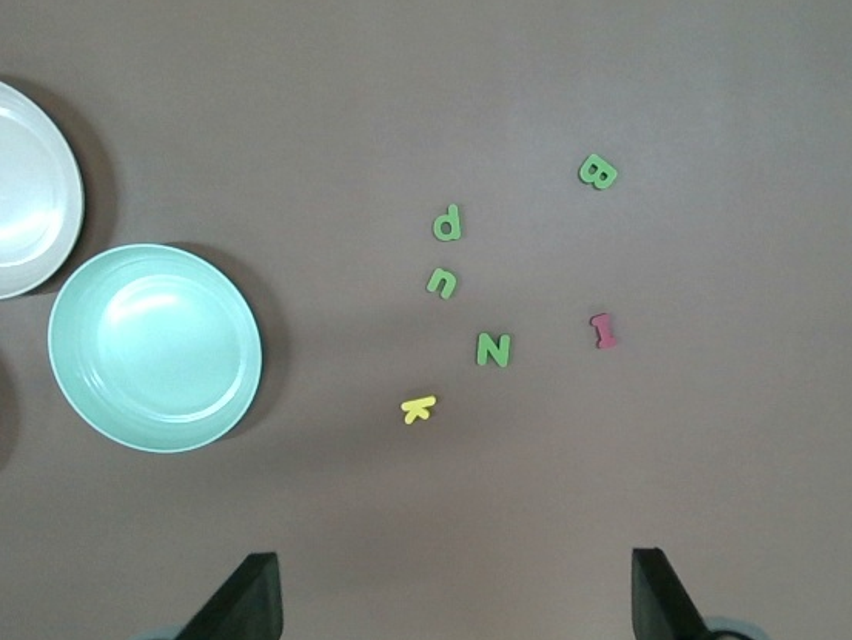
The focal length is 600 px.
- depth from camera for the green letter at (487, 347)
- 57.5 cm
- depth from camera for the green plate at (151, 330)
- 56.7 cm
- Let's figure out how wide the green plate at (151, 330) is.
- 19.8 cm
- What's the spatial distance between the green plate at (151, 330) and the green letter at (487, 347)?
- 32.2 cm
